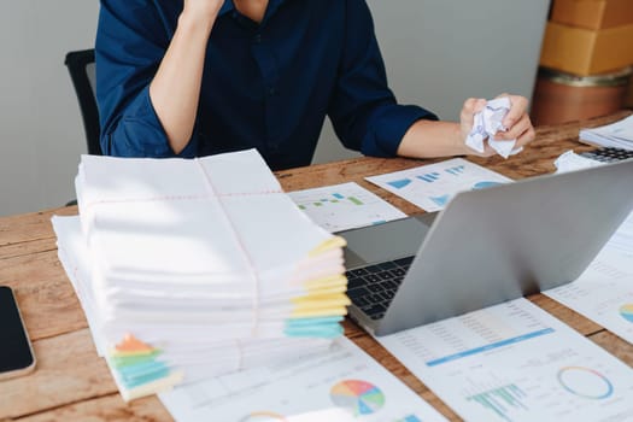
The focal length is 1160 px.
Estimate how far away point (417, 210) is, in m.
1.860
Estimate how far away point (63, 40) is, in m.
2.874
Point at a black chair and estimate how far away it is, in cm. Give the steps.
Pixel: (86, 94)
Edges: (78, 51), (95, 154)
Size in pixels = √((95 − 78)² + (154 − 51)²) = 104 px
Physical size ≈ 20.0 cm
Distance = focal length × physical size ÷ size in pixels = 1160 × 20.0 ÷ 104 = 223.1 cm
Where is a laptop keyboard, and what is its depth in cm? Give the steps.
Pixel: (376, 285)
Edges: (355, 304), (412, 257)
Size in pixels = √((412 − 355)² + (304 − 257)²) = 74 px
Physical size ≈ 10.2 cm
Distance = focal length × physical size ÷ size in pixels = 1160 × 10.2 ÷ 74 = 159.9 cm
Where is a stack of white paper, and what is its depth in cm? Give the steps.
Pixel: (198, 268)
Edges: (58, 234), (347, 304)
Size in pixels = √((347 − 58)² + (304 − 234)²) = 297 px
Physical size ≈ 36.0 cm
Distance = focal length × physical size ÷ size in pixels = 1160 × 36.0 ÷ 297 = 140.6 cm
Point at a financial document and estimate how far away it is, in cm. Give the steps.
Pixel: (438, 182)
Edges: (369, 181), (510, 179)
Size in pixels = √((510 − 369)² + (181 − 179)²) = 141 px
Physical size ≈ 24.3 cm
Distance = focal length × physical size ÷ size in pixels = 1160 × 24.3 ÷ 141 = 199.9 cm
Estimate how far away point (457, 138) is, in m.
2.047
